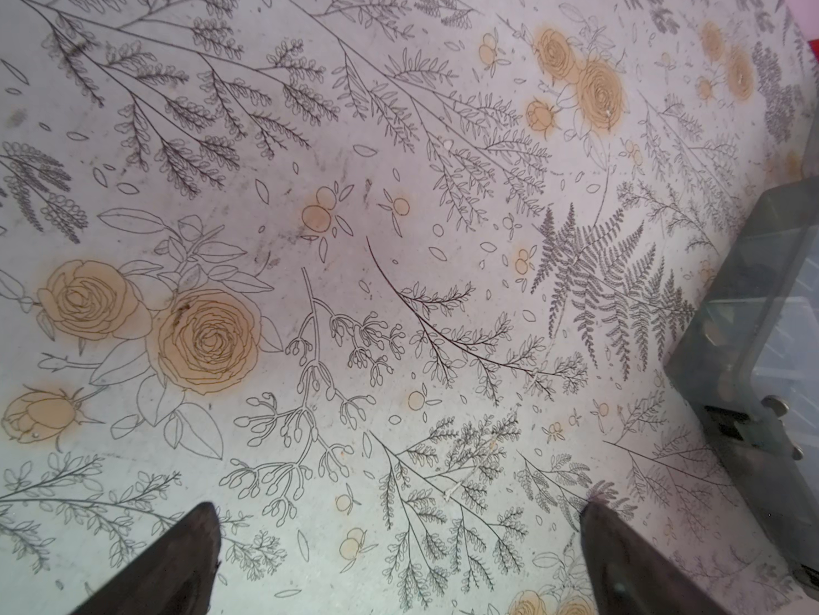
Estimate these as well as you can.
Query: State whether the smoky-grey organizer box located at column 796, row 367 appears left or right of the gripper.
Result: right
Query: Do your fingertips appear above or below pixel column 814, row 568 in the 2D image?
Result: above
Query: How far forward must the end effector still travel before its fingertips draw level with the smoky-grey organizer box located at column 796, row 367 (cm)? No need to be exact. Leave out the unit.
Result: 15
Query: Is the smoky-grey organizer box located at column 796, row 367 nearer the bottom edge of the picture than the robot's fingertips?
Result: no
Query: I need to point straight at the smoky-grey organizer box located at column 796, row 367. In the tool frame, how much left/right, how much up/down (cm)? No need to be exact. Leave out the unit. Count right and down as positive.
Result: (27, 6)
